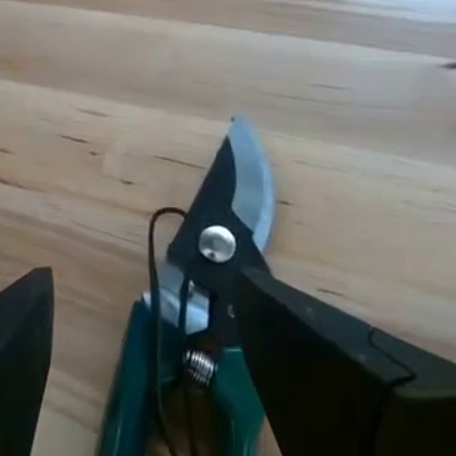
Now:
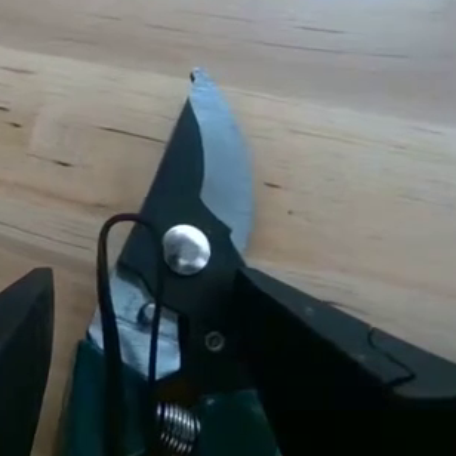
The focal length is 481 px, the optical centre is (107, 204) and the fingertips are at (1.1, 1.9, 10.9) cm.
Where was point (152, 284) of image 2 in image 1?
[190, 268]
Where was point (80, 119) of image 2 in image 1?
[142, 150]
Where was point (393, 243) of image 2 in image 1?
[377, 248]
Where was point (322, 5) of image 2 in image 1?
[329, 68]
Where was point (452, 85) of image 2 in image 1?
[429, 130]
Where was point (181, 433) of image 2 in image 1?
[202, 370]
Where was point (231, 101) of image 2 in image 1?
[258, 139]
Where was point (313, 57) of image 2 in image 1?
[321, 107]
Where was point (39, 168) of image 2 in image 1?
[110, 185]
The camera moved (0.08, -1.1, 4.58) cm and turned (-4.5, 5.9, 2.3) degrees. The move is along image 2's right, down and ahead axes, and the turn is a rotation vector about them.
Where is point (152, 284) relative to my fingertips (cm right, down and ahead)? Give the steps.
Match in image 1: (190, 268)
Lens distortion: small
With the camera's turn undone = (190, 268) rotated by (4.5, -5.9, -2.3) degrees = (141, 227)
Disparity in y = 227 − 284 = -57 px
Pixels from centre = 227 − 204 = 23 px
Depth = (focal length × move down − pixels from centre × move ahead) / disparity = (481 × (-1.1) − 23 × 4.58) / (-57) = (-529.1 − 105.34) / (-57) = -634.44 / (-57) = 11.1 cm
Right of the camera = (x − centre x) × depth / focal length = (152 − 107) × 11.1 / 481 = 1.0 cm
Down from the camera = (y − centre y) × depth / focal length = (284 − 204) × 11.1 / 481 = 1.8 cm
From the fingertips = (right, down, depth) − fingertips = (1.0, 1.8, 11.1) − (1.1, 1.9, 10.9) = (-0.1, -0.1, 0.2) cm
Between the fingers? yes
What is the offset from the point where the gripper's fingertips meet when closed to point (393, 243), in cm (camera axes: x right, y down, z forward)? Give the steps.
Match in image 1: (377, 248)
Lens distortion: small
With the camera's turn undone = (377, 248) rotated by (4.5, -5.9, -2.3) degrees = (315, 200)
Disparity in x = 315 − 393 = -78 px
Pixels from centre = 315 − 107 = 208 px
Depth = (focal length × move right − pixels from centre × move ahead) / disparity = (481 × 0.08 − 208 × 4.58) / (-78) = (38.48 − 952.64) / (-78) = -914.16 / (-78) = 11.7 cm
Right of the camera = (x − centre x) × depth / focal length = (393 − 107) × 11.7 / 481 = 7.0 cm
Down from the camera = (y − centre y) × depth / focal length = (243 − 204) × 11.7 / 481 = 0.9 cm
From the fingertips = (right, down, depth) − fingertips = (7.0, 0.9, 11.7) − (1.1, 1.9, 10.9) = (5.9, -1.0, 0.8) cm
Between the fingers? no
